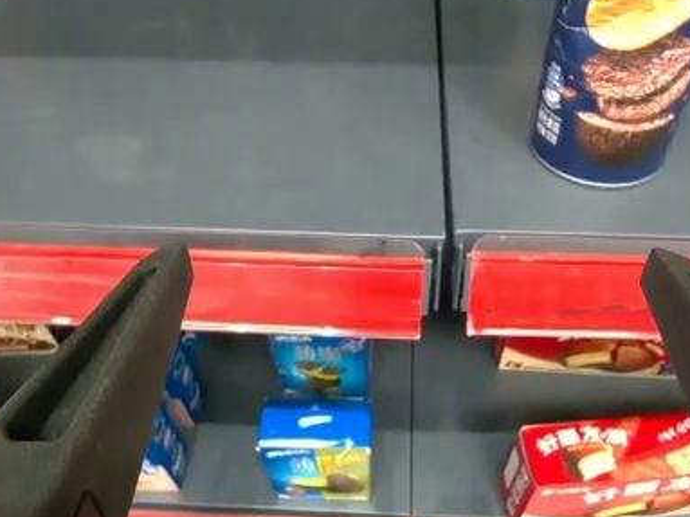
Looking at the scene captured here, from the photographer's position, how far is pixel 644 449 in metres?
0.43

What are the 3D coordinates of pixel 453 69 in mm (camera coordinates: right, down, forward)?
(58, -100, 313)

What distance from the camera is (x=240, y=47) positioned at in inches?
13.56

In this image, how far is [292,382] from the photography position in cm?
54.6

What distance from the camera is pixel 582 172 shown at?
0.810 ft

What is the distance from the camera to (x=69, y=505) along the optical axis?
0.244 feet

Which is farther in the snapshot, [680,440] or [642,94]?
[680,440]

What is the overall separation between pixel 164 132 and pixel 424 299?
0.509 ft

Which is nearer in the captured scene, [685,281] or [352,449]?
[685,281]

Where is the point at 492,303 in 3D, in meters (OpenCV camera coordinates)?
(0.062, 0.019, 0.240)

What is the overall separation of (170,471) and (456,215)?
1.210ft

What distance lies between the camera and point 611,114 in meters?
0.23

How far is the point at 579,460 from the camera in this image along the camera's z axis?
0.43m

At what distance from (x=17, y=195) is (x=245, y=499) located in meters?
0.34

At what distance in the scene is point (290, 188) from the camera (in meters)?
0.27

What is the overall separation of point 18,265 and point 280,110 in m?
0.14

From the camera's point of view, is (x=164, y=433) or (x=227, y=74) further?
(x=164, y=433)

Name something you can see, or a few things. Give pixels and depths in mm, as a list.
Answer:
- red edge strip (292, 292): 243 mm
